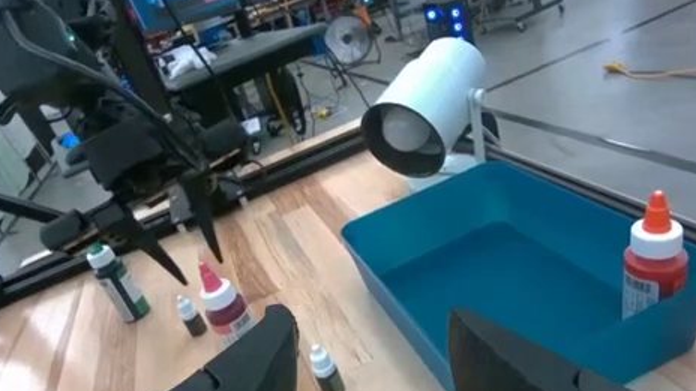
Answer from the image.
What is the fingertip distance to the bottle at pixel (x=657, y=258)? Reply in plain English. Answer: The fingertips are 11 inches from the bottle at pixel (x=657, y=258).
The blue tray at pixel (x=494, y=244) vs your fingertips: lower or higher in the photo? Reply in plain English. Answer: The blue tray at pixel (x=494, y=244) is higher in the photo.
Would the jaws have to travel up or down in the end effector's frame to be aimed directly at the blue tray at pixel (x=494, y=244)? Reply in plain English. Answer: To aim directly at the blue tray at pixel (x=494, y=244), the end effector must shift, in its own frame, down.
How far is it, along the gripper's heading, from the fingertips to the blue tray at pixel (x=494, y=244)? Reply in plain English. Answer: Close to 15 inches.
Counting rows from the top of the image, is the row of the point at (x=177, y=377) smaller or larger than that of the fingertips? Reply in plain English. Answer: The row number is larger for the point at (x=177, y=377).
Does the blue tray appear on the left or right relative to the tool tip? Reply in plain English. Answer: Right, I think.
